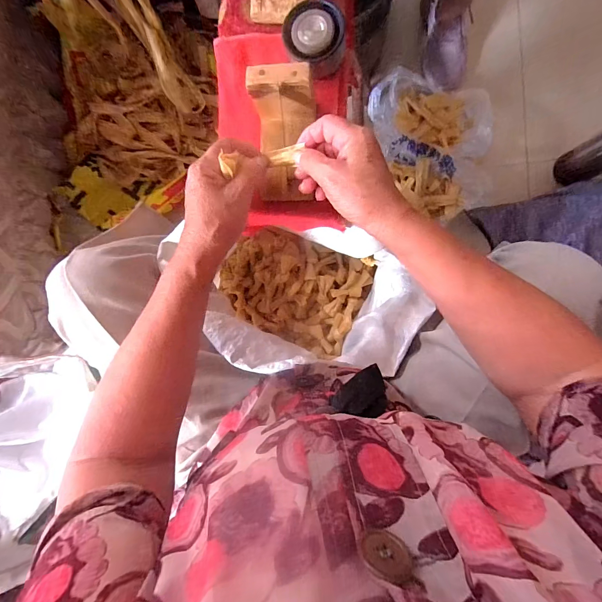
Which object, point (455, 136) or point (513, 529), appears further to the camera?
point (455, 136)

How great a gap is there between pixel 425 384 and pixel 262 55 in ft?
1.380

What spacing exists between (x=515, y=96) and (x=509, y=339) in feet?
2.331

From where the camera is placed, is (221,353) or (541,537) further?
(221,353)

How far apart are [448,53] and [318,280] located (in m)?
0.560

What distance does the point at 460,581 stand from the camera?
0.169 meters

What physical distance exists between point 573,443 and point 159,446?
32.7 cm

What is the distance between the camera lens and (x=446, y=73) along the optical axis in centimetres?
70.4

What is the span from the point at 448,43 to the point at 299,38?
0.520 m

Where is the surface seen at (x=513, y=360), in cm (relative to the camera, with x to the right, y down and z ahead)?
(18.0, 5.1, 28.4)

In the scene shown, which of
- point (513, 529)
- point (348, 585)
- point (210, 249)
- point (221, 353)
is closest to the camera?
point (348, 585)

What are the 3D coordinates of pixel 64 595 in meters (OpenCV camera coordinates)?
(-0.129, 0.160, 0.188)

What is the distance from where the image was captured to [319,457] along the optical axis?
0.230 meters

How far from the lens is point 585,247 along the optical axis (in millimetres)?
547

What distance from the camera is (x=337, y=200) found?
0.291 m

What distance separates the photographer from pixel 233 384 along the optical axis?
455 mm

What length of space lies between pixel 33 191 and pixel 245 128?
2.041ft

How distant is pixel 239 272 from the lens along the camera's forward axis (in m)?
0.622

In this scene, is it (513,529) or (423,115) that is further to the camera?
(423,115)

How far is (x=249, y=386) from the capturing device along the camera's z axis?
46.1cm

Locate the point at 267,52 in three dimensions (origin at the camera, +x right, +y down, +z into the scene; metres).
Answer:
(-0.038, -0.279, 0.372)

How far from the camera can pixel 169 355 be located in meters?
0.309

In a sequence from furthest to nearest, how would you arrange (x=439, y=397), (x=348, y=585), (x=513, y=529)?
(x=439, y=397)
(x=513, y=529)
(x=348, y=585)
